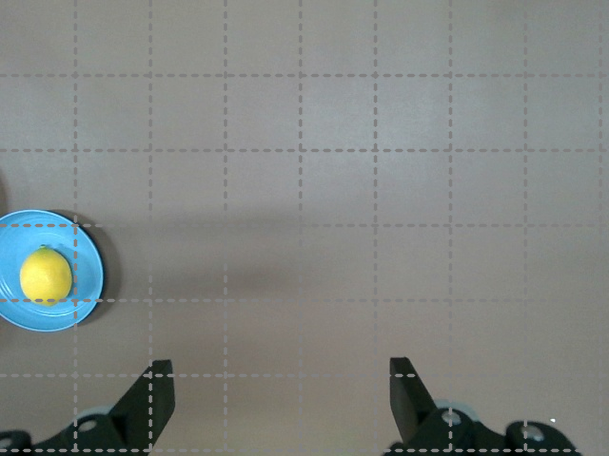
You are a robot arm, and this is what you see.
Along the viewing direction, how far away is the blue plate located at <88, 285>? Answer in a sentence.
It's about 58.7 cm away.
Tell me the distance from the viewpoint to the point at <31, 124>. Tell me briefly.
56.3 cm from the camera.
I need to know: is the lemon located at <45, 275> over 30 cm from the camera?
Yes
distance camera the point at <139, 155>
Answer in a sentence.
I'd estimate 56.9 cm.
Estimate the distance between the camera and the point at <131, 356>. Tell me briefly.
Around 62.0 cm.
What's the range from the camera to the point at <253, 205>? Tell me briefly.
Somewhere near 58.0 cm.
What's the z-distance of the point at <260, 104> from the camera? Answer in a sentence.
It's roughly 55.7 cm from the lens.
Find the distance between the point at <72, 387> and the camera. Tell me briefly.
About 62.9 cm.
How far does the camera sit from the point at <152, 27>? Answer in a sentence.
I'd estimate 54.1 cm.
